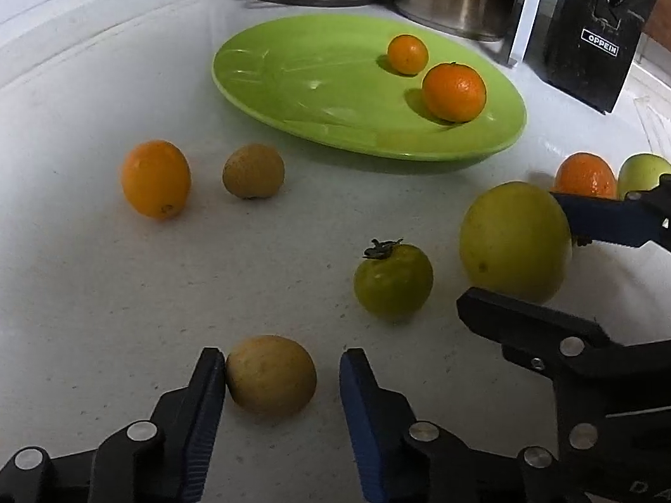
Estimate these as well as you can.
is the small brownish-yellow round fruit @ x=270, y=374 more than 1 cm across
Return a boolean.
true
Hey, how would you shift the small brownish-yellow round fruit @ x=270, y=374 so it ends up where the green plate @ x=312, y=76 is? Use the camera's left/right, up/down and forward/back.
right: 2.4 cm, up: 16.0 cm, forward: 14.4 cm
